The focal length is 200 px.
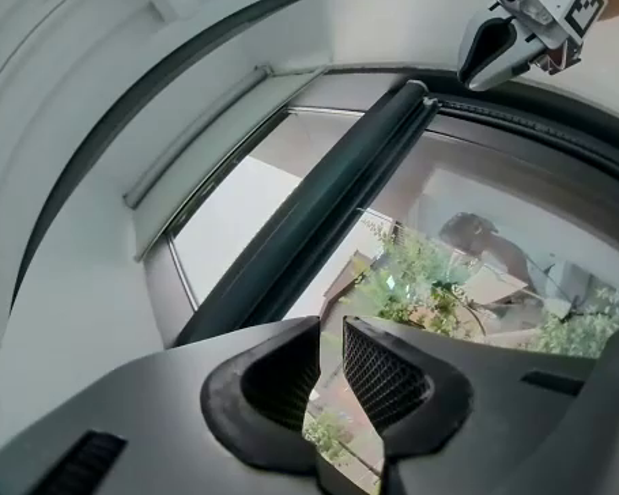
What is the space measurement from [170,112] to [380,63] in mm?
747

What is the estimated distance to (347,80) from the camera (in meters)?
0.466

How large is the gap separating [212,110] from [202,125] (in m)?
0.075

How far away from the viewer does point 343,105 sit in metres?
0.565

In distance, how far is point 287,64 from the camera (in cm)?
57.6

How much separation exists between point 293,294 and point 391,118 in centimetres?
36.3

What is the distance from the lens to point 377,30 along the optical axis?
0.980 feet

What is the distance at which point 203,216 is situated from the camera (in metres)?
0.739

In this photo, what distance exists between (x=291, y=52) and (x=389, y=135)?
534 millimetres

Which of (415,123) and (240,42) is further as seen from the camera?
(240,42)

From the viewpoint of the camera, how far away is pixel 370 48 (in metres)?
0.352

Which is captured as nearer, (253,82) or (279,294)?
(279,294)

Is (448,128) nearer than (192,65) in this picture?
Yes

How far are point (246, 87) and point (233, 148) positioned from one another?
1.499ft

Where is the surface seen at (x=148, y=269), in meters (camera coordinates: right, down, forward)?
(-0.426, 0.070, 0.489)

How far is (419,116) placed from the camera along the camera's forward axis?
0.322 metres

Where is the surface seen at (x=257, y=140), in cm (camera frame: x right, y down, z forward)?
(-22.8, -44.4, 79.0)

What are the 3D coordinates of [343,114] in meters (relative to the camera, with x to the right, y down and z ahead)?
(0.107, -0.443, 0.592)

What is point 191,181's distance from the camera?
0.474 m

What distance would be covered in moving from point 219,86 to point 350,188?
78.0 cm

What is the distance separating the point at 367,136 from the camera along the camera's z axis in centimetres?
33.0
